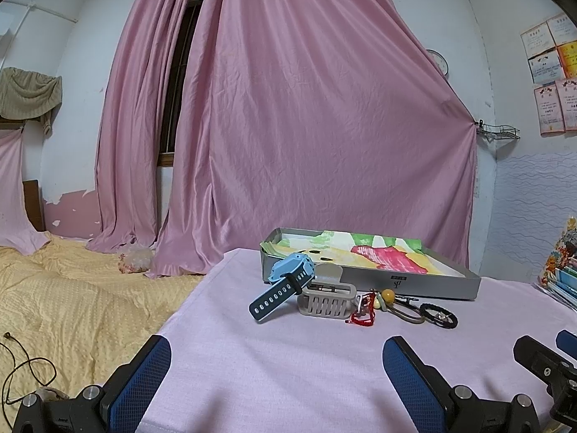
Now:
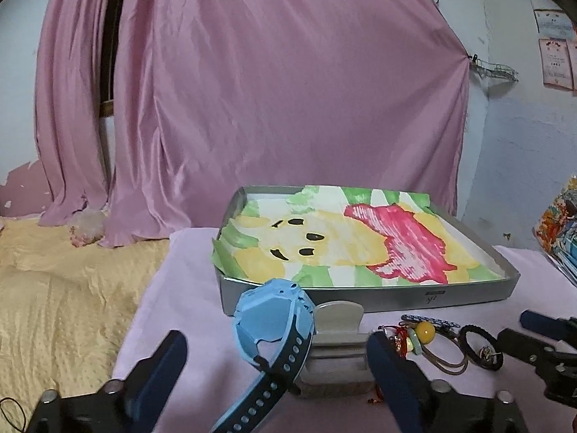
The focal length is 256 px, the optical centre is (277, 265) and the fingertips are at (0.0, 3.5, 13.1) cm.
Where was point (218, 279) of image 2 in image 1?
[263, 257]
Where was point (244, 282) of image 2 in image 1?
[277, 257]
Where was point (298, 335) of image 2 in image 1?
[304, 271]
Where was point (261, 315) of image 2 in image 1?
[286, 270]
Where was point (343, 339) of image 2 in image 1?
[330, 282]
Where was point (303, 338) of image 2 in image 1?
[306, 273]
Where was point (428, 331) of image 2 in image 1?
[389, 294]
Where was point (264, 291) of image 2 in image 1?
[288, 258]
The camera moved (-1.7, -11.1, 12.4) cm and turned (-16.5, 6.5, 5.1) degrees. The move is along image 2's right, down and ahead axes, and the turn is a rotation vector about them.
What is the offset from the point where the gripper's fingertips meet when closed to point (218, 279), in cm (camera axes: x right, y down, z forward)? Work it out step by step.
Same point in image 1: (263, 257)
Lens distortion: small
With the camera's turn undone = (263, 257) rotated by (16.5, -6.5, -5.1) degrees = (228, 183)
Parallax in y = 183 - 279 = -96 px
Pixels from centre = 183 - 265 = -82 px
Depth = (focal length · move down - pixels from centre · move ahead) / parallax = (256 · (-11.1) - (-82) · 12.4) / (-96) = (-2841.6 - (-1016.8)) / (-96) = -1824.8 / (-96) = 19.0 cm
Right of the camera = (x - centre x) · depth / focal length = (218 - 277) · 19.0 / 256 = -4.4 cm
Down from the camera = (y - centre y) · depth / focal length = (279 - 265) · 19.0 / 256 = 1.0 cm
From the fingertips = (right, down, depth) - fingertips = (-4.4, 1.0, 19.0) - (0.0, 3.5, 13.1) = (-4.4, -2.5, 5.9) cm
Between the fingers? no
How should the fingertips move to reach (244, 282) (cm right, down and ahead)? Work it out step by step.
Same point in image 1: (277, 257)
Lens distortion: small
With the camera's turn undone = (277, 257) rotated by (16.5, -6.5, -5.1) degrees = (243, 181)
Parallax in y = 181 - 282 = -101 px
Pixels from centre = 181 - 265 = -84 px
Depth = (focal length · move down - pixels from centre · move ahead) / parallax = (256 · (-11.1) - (-84) · 12.4) / (-101) = (-2841.6 - (-1041.6)) / (-101) = -1800 / (-101) = 17.8 cm
Right of the camera = (x - centre x) · depth / focal length = (244 - 277) · 17.8 / 256 = -2.3 cm
Down from the camera = (y - centre y) · depth / focal length = (282 - 265) · 17.8 / 256 = 1.2 cm
From the fingertips = (right, down, depth) - fingertips = (-2.3, 1.2, 17.8) - (0.0, 3.5, 13.1) = (-2.3, -2.3, 4.7) cm
Between the fingers? no
